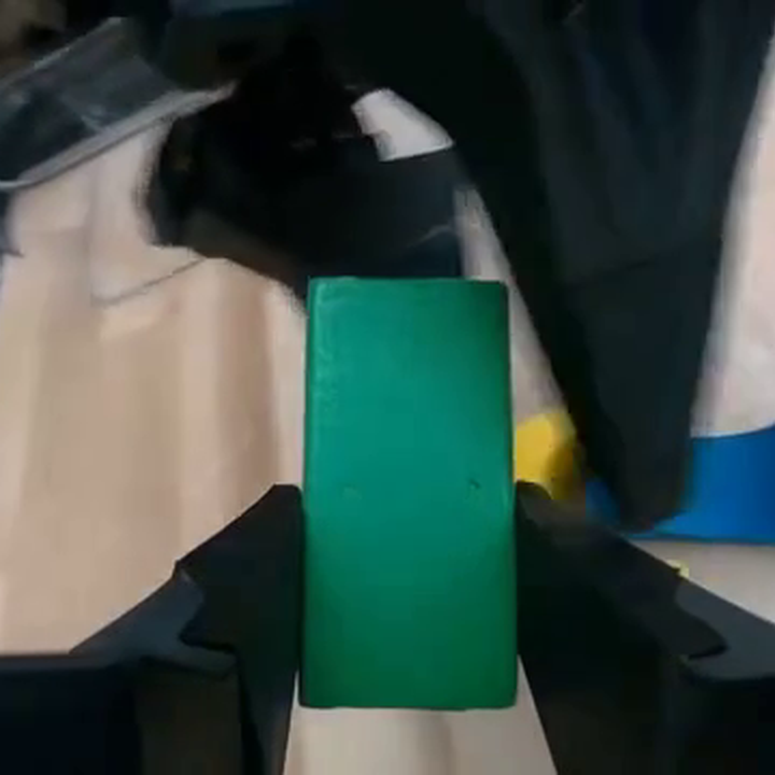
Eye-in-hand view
To find the green block located at [410, 616] in the image after spotting the small blue block located at [771, 483], should I look right or left?
a: left
b: right
a
To drag a cursor across this photo from the green block located at [410, 616] to the small blue block located at [771, 483], which way would you move the mouse, left or right?
a: left
b: right
b
